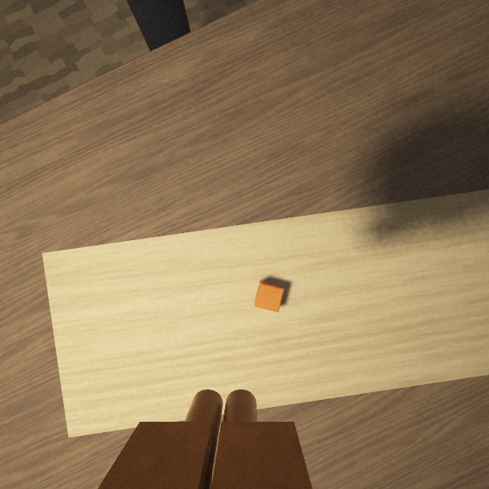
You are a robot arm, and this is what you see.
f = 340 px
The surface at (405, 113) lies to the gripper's right.
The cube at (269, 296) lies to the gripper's right.
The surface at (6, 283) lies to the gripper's left.
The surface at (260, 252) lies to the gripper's right.
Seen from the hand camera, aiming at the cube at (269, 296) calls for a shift up.
